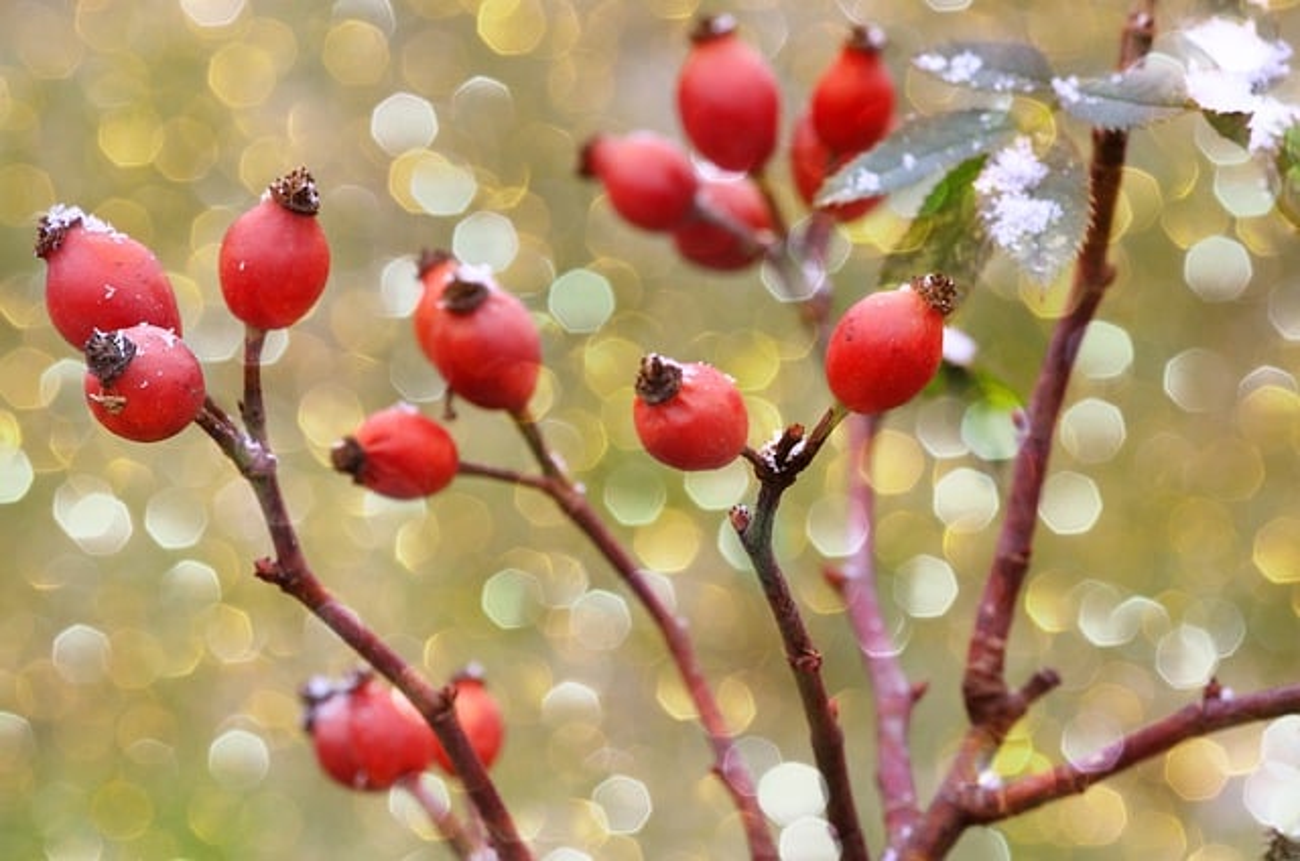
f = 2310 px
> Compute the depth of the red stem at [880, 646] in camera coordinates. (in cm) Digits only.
33.8
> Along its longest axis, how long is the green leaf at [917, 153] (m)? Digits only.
0.026
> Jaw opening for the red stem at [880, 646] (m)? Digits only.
0.005
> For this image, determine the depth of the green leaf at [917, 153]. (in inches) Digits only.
11.5
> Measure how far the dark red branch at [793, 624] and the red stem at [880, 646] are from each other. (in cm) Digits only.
8.7
